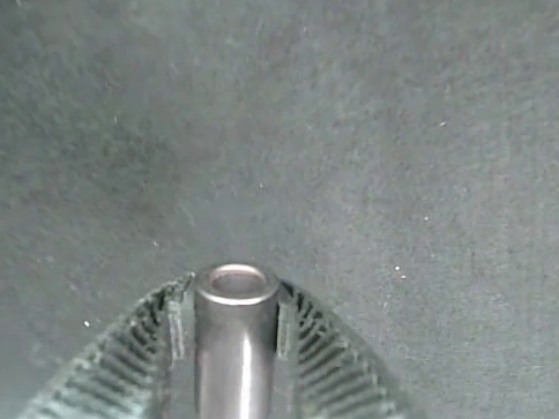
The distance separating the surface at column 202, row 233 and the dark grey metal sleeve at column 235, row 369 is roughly 6.7 centimetres.
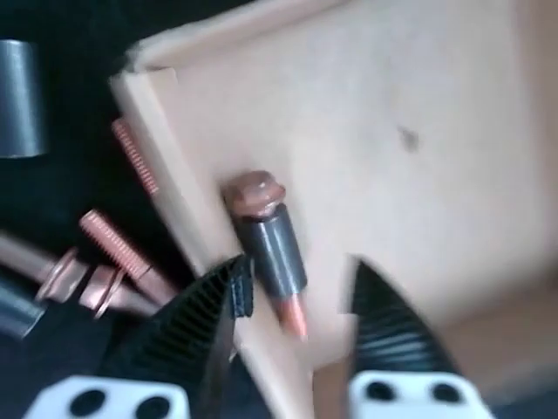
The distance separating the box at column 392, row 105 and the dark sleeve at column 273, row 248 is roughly 7.8 centimetres.
